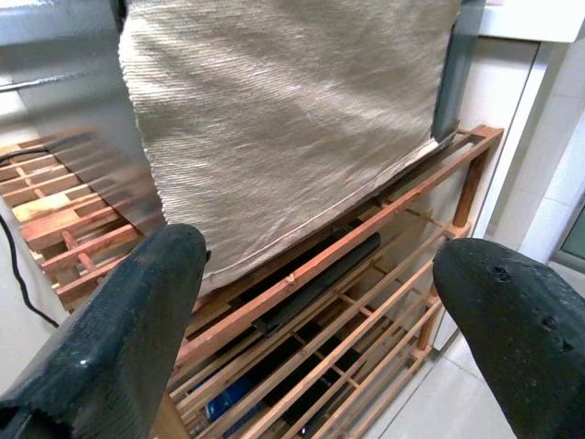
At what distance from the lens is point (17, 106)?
1.768 ft

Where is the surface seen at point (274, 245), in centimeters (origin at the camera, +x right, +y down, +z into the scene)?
(-1.5, 2.1, 30.8)

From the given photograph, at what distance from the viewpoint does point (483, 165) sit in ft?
1.881

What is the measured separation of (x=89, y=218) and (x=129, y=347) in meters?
0.370

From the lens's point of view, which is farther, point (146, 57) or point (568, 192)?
point (568, 192)

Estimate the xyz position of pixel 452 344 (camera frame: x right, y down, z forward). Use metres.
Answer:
(0.398, 0.311, 0.922)

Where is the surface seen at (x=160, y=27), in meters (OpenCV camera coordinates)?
(-0.065, -0.095, 0.180)

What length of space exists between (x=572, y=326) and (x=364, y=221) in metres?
0.349

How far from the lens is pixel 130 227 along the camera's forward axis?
1.182 feet

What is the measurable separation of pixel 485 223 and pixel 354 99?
1.532ft

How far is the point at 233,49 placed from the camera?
21.2 cm

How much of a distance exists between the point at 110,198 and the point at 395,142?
0.296 meters

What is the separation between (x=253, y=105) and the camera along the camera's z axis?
235 mm

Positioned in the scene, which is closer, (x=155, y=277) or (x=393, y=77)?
(x=155, y=277)

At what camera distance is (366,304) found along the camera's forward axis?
0.572 meters

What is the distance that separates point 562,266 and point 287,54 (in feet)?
3.766

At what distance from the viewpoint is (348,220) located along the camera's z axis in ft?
1.286

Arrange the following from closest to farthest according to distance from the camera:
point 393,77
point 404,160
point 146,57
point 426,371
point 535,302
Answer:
point 535,302
point 146,57
point 393,77
point 404,160
point 426,371

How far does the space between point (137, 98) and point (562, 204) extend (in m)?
1.059

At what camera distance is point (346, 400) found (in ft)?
2.147

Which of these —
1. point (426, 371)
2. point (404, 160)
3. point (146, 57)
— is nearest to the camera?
point (146, 57)

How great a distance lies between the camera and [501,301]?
75 millimetres

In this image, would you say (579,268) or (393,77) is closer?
(393,77)
